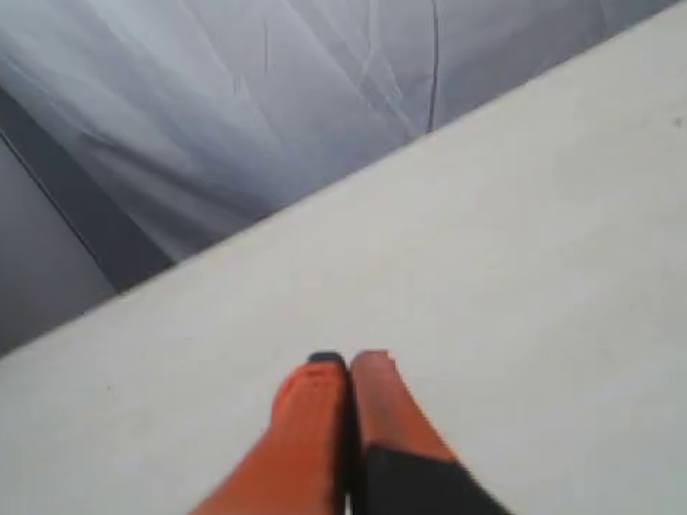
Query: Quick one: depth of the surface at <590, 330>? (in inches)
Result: 15.3 in
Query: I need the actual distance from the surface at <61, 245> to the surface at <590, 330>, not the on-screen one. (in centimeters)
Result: 96.2 cm
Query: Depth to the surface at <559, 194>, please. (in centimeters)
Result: 50.7 cm
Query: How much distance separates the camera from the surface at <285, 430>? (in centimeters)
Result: 9.0 cm
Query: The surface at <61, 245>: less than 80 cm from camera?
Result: no
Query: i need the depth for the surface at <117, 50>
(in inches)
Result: 30.8 in
